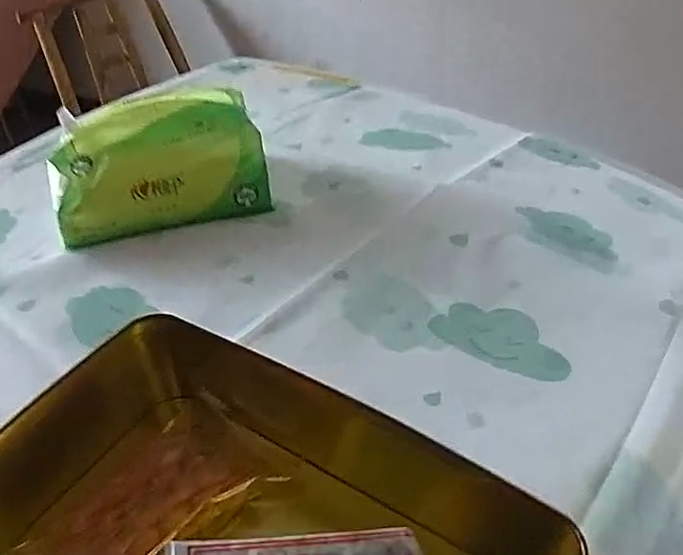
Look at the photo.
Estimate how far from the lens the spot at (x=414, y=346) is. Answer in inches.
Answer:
The depth is 11 inches.
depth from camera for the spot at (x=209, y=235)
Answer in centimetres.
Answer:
Estimated at 35 centimetres.
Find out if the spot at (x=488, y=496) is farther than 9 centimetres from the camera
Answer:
yep
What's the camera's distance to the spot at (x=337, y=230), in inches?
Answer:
Looks like 14 inches.
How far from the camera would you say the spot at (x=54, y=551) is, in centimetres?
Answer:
Depth: 16 centimetres.
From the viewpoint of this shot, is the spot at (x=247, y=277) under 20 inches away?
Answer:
yep
